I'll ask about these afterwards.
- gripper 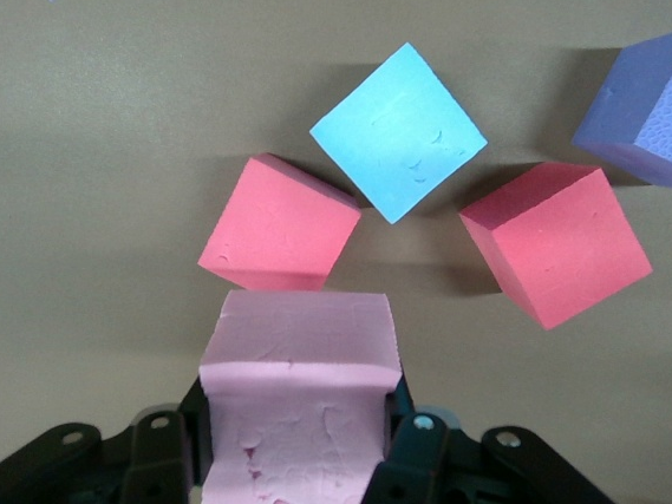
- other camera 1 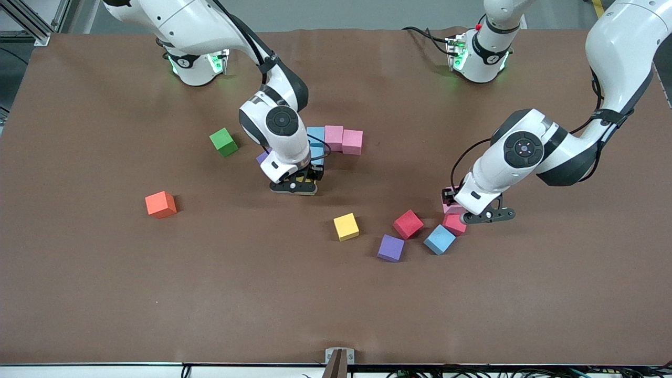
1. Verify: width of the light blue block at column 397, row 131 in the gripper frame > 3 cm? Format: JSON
{"value": true}
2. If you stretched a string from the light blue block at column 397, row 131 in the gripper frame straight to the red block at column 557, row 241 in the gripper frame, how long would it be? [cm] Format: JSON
{"value_cm": 9.6}
